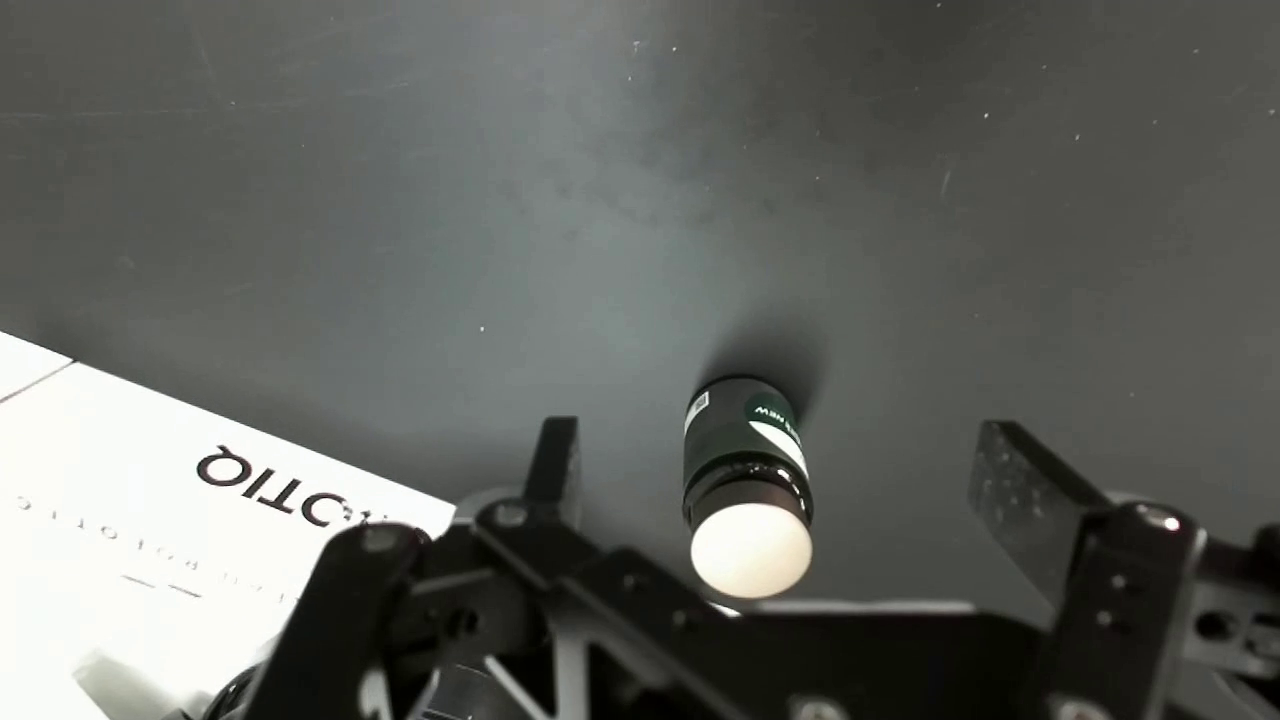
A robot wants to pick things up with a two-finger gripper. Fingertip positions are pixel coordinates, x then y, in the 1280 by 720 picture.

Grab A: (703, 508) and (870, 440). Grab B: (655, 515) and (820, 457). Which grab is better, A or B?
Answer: B

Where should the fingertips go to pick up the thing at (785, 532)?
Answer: [[661, 511], [834, 498]]

